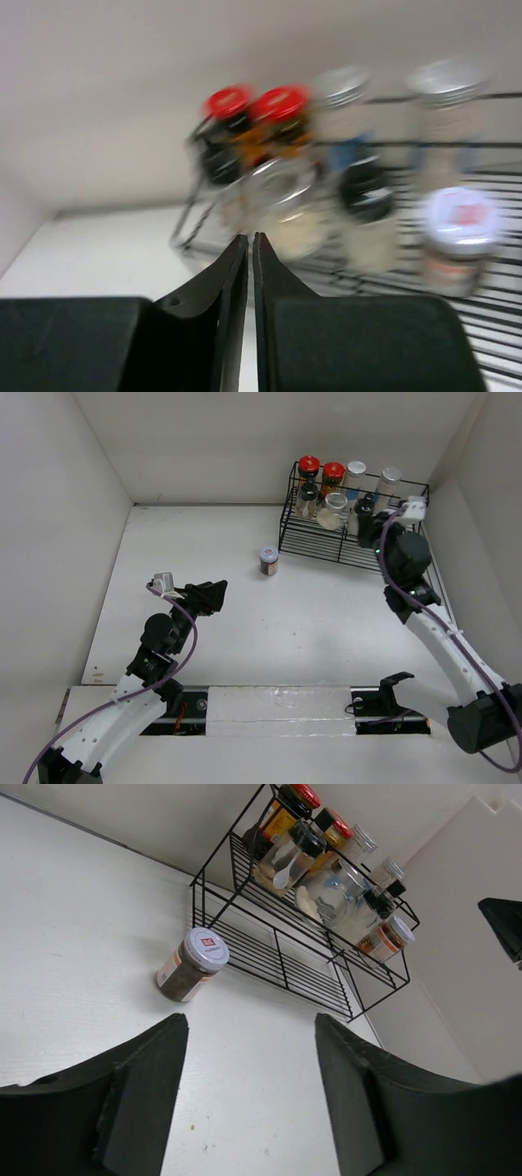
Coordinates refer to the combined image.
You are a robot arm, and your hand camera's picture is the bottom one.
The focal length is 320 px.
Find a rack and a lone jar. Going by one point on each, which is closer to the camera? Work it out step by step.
Rack: pixel (269, 943), depth ≈ 71.4 cm
Lone jar: pixel (191, 963), depth ≈ 39.2 cm
Depths: 39.2 < 71.4
Closer to the camera: lone jar
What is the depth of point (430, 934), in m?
0.824
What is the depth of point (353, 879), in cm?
49.3
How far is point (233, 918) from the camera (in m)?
0.672
